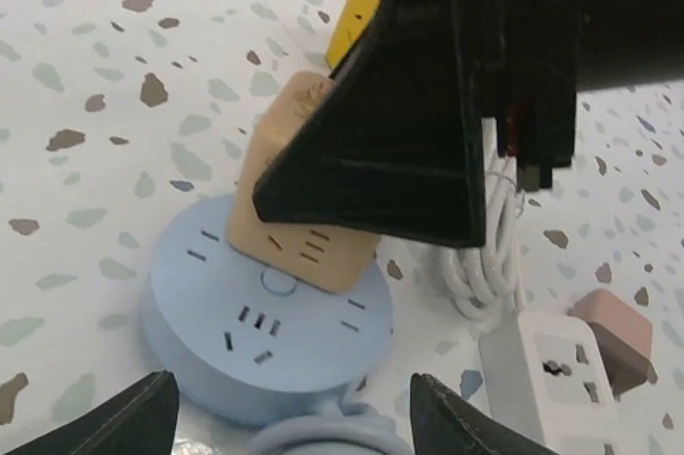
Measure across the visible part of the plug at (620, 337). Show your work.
True span ≈ 5.5 cm
Opposite edges: (594, 291), (645, 381)
Span in pixels = √((645 - 594)² + (381 - 291)²) = 103 px
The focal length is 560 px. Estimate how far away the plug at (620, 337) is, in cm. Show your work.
Distance from the camera = focal length × true span / span in pixels = 560 × 5.5 / 103 = 29.9 cm
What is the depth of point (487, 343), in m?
0.28
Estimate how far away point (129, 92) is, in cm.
28.6
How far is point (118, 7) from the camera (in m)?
0.31
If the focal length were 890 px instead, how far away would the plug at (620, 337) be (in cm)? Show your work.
Distance from the camera = focal length × true span / span in pixels = 890 × 5.5 / 103 = 47.5 cm
